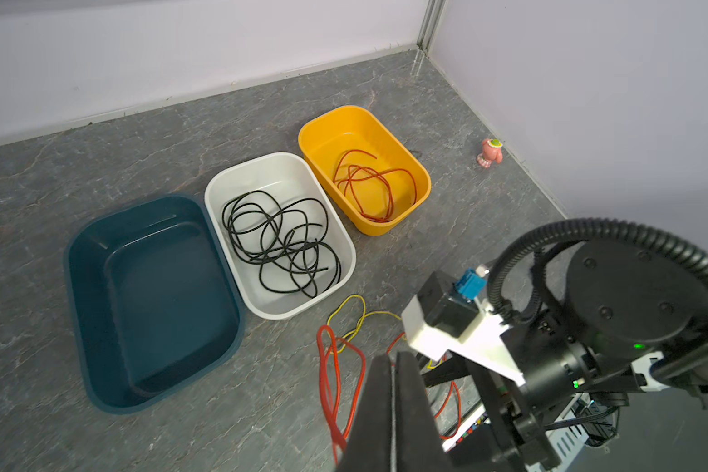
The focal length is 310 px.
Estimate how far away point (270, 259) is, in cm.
48.6
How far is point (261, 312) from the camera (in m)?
0.40
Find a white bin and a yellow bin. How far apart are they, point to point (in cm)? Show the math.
White bin: at (279, 174), depth ~ 55.0 cm
Yellow bin: at (346, 129), depth ~ 64.4 cm
Difference across the image ~ 14.4 cm
Depth difference = 64.4 - 55.0 = 9.4 cm
Total distance = sqrt(difference across the image**2 + depth difference**2) = sqrt(14.4**2 + 9.4**2) = 17.2 cm
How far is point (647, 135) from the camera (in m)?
0.56
